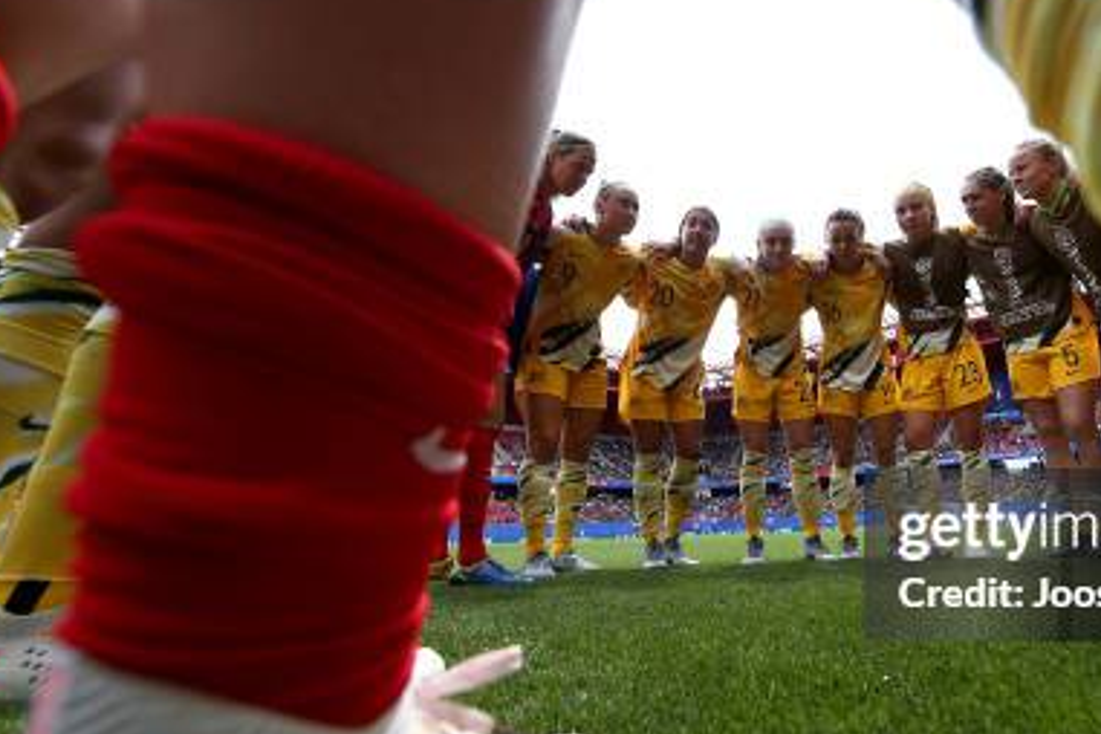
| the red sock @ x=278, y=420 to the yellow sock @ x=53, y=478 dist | 0.714 meters |
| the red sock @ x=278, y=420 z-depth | 0.398 meters |
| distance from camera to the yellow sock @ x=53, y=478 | 0.958 meters |
